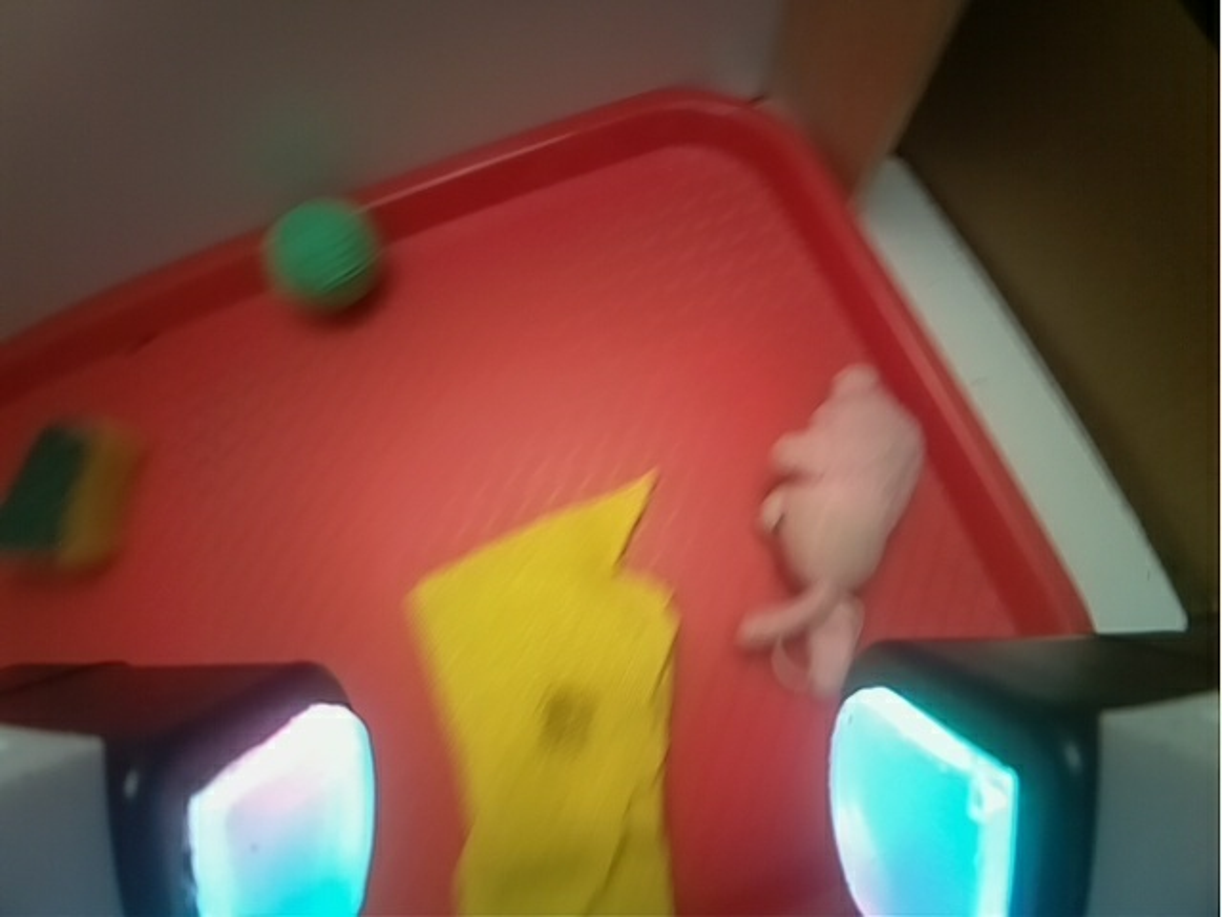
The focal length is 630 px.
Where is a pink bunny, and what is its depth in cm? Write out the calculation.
Location: (850, 469)
Endpoints: (773, 661), (878, 376)
Apparent size = √((878 - 773)² + (661 - 376)²) = 304 px
Physical size ≈ 10.2 cm
Depth = focal length · physical size / apparent size = 630 · 10.2 / 304 = 21.1 cm
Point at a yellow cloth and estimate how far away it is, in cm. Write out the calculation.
Location: (545, 640)
Endpoints: (449, 728), (671, 692)
Apparent size = √((671 - 449)² + (728 - 692)²) = 225 px
Physical size ≈ 7.0 cm
Depth = focal length · physical size / apparent size = 630 · 7.0 / 225 = 19.6 cm
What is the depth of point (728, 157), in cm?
27.0
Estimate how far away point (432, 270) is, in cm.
25.9
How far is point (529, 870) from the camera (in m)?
0.179
